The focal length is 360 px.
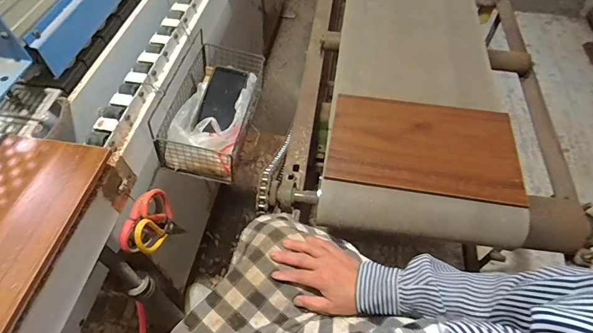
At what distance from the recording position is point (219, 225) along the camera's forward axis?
4.745ft

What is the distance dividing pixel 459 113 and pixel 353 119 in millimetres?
243

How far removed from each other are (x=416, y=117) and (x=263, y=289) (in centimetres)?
50.2

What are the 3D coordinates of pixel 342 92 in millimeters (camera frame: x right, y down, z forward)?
(113, -180, 876)

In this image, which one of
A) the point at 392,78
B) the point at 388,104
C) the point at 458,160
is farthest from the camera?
the point at 392,78

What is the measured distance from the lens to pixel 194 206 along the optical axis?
128.0 centimetres

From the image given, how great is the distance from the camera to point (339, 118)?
0.806m

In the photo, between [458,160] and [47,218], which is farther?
[458,160]

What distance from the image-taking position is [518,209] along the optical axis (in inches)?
26.97

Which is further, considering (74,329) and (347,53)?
(347,53)

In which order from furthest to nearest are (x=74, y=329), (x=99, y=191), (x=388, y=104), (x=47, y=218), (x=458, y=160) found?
1. (x=388, y=104)
2. (x=458, y=160)
3. (x=74, y=329)
4. (x=99, y=191)
5. (x=47, y=218)

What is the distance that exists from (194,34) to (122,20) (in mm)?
132

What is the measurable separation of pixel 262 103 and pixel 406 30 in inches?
37.80

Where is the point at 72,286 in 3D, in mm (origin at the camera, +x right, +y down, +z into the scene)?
(-291, 155, 465)

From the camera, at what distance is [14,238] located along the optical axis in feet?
1.289

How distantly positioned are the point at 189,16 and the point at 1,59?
31.6 cm

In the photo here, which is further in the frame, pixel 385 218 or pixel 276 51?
pixel 276 51

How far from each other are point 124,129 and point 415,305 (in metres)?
0.476

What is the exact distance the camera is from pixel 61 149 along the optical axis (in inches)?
18.61

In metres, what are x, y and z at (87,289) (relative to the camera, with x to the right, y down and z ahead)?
(-0.391, 0.230, 0.669)

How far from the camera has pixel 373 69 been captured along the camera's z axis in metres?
0.948

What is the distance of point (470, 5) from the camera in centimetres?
111.7

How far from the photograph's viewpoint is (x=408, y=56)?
97.7 centimetres
